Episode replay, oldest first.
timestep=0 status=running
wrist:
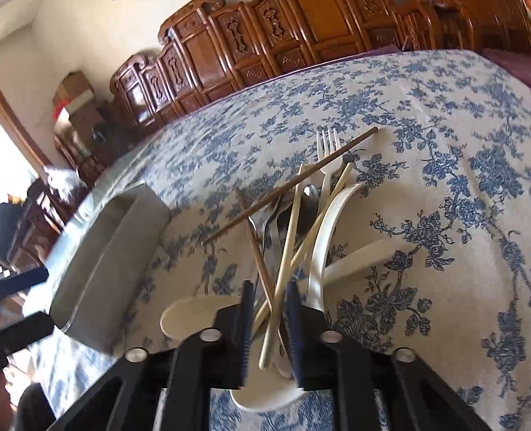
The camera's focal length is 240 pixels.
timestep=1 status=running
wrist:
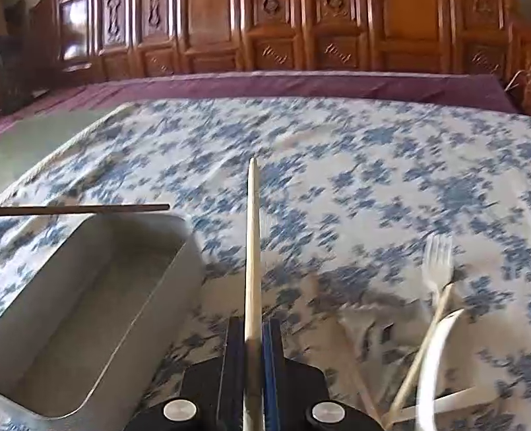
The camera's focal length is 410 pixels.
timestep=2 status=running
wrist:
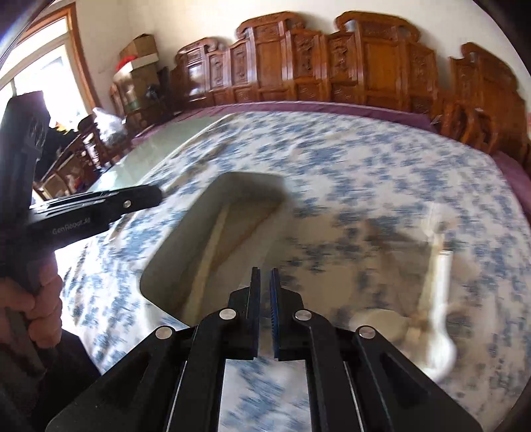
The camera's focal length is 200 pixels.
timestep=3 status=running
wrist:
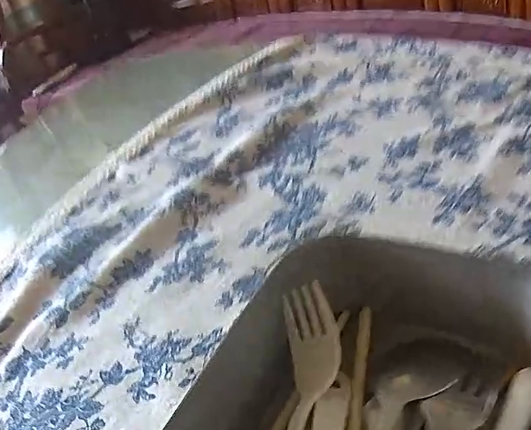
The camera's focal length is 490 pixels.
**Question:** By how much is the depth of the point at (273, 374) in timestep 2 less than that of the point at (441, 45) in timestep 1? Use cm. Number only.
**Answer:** 96.7

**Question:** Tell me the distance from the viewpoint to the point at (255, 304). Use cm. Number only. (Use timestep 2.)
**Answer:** 8.5

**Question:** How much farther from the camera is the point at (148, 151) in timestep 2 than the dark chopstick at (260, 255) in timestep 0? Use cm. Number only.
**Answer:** 46.6

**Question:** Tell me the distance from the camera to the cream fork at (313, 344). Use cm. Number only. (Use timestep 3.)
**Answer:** 20.4

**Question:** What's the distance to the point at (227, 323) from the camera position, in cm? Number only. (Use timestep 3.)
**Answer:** 26.8

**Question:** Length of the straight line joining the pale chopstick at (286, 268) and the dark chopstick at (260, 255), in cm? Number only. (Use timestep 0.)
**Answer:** 3.9

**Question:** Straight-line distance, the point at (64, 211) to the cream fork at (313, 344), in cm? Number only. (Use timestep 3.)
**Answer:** 32.7

